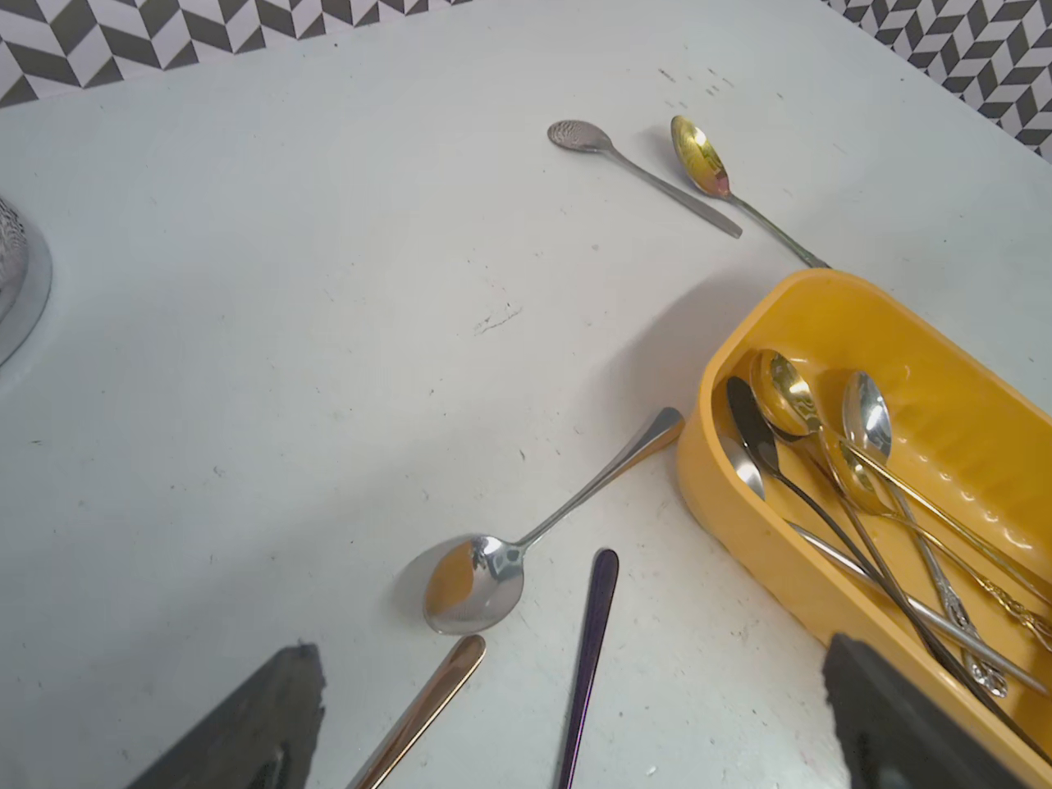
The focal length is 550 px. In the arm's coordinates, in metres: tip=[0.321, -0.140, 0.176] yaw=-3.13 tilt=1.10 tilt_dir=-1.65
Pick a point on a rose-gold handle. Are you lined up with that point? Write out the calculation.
Rose-gold handle: pixel (425, 710)
Spot straight below the gripper: (480, 722)
Error right in the image ≈ -0.023 m
Error up in the image ≈ 0.003 m
Image right, in the arm's axes = (cos(yaw), sin(yaw)) = (cos(-3.13), sin(-3.13)) = (-1.000, -0.012)
Image up, in the arm's axes = (-sin(yaw), cos(yaw)) = (0.012, -1.000)
Move = error right × image right + error up × image up = -0.023 × (-1.000, -0.012) + 0.003 × (0.012, -1.000) = (0.023, -0.003) m
Goal = tip + move = (0.321, -0.140) + (0.023, -0.003) = (0.344, -0.143) m
Length of the move = √(0.023² + (-0.003)²) = 0.023 m
Lined up (within 0.02 m)? 0.023 ≥ 0.02, so no
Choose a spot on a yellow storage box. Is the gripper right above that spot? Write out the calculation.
Yellow storage box: pixel (702, 499)
Spot straight below the gripper: (480, 722)
Error right in the image ≈ 0.100 m
Error up in the image ≈ 0.084 m
Image right, in the arm's axes = (cos(yaw), sin(yaw)) = (cos(-3.13), sin(-3.13)) = (-1.000, -0.012)
Image up, in the arm's axes = (-sin(yaw), cos(yaw)) = (0.012, -1.000)
Move = error right × image right + error up × image up = 0.100 × (-1.000, -0.012) + 0.084 × (0.012, -1.000) = (-0.099, -0.085) m
Goal = tip + move = (0.321, -0.140) + (-0.099, -0.085) = (0.222, -0.225) m
Length of the move = √((-0.099)² + (-0.085)²) = 0.130 m
Lined up (within 0.02 m)? 0.130 ≥ 0.02, so no
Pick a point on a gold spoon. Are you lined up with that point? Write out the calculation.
Gold spoon: pixel (698, 157)
Spot straight below the gripper: (480, 722)
Error right in the image ≈ 0.148 m
Error up in the image ≈ 0.348 m
Image right, in the arm's axes = (cos(yaw), sin(yaw)) = (cos(-3.13), sin(-3.13)) = (-1.000, -0.012)
Image up, in the arm's axes = (-sin(yaw), cos(yaw)) = (0.012, -1.000)
Move = error right × image right + error up × image up = 0.148 × (-1.000, -0.012) + 0.348 × (0.012, -1.000) = (-0.144, -0.350) m
Goal = tip + move = (0.321, -0.140) + (-0.144, -0.350) = (0.177, -0.490) m
Length of the move = √((-0.144)² + (-0.350)²) = 0.378 m
Lined up (within 0.02 m)? 0.378 ≥ 0.02, so no
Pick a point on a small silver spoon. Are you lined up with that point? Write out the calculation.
Small silver spoon: pixel (641, 174)
Spot straight below the gripper: (480, 722)
Error right in the image ≈ 0.106 m
Error up in the image ≈ 0.341 m
Image right, in the arm's axes = (cos(yaw), sin(yaw)) = (cos(-3.13), sin(-3.13)) = (-1.000, -0.012)
Image up, in the arm's axes = (-sin(yaw), cos(yaw)) = (0.012, -1.000)
Move = error right × image right + error up × image up = 0.106 × (-1.000, -0.012) + 0.341 × (0.012, -1.000) = (-0.102, -0.342) m
Goal = tip + move = (0.321, -0.140) + (-0.102, -0.342) = (0.219, -0.482) m
Length of the move = √((-0.102)² + (-0.342)²) = 0.357 m
Lined up (within 0.02 m)? 0.357 ≥ 0.02, so no
